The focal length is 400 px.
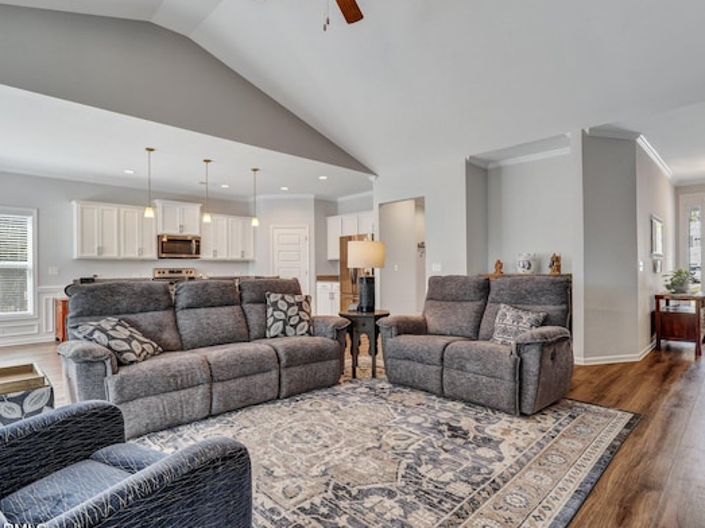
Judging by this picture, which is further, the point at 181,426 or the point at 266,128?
the point at 266,128

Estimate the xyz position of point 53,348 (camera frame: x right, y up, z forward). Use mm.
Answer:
(-4188, -1186, 5812)

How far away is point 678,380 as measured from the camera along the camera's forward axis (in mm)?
3650

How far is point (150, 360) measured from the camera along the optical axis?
2.92m

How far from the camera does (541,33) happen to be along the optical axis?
3304mm

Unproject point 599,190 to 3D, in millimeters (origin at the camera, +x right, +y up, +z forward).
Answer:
(2770, 823, 4368)

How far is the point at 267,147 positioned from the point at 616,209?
4.19m

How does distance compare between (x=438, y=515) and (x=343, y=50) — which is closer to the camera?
(x=438, y=515)

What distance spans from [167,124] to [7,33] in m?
1.31

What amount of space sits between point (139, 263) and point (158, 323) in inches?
175

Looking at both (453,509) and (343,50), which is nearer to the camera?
(453,509)

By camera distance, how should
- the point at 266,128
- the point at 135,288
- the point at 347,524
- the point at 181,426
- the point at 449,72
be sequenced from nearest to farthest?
the point at 347,524 → the point at 181,426 → the point at 135,288 → the point at 449,72 → the point at 266,128

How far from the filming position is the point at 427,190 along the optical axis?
5.70 m

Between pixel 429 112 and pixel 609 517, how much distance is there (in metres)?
4.11

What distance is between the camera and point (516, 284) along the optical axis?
139 inches

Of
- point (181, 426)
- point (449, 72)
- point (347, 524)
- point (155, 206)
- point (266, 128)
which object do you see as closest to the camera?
point (347, 524)

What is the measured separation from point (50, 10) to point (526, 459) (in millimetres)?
5101

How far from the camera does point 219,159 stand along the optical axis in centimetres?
552

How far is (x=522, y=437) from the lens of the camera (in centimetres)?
250

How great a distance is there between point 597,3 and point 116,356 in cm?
432

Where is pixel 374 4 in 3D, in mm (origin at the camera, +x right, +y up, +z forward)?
(196, 2269, 3524)

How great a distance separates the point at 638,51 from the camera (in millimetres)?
3195

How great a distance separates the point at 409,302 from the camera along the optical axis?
6.95 m
